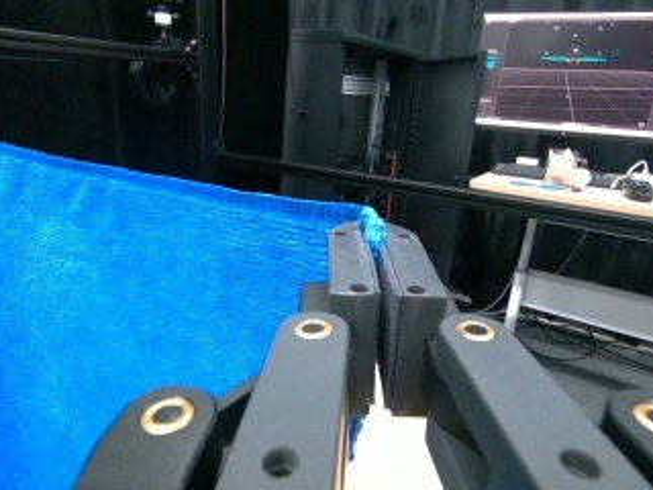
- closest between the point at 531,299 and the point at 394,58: The point at 531,299.
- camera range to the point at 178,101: 1.48 metres.
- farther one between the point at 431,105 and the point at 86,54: The point at 431,105.
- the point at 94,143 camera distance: 1.29 metres.
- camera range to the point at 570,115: 1.39 metres.
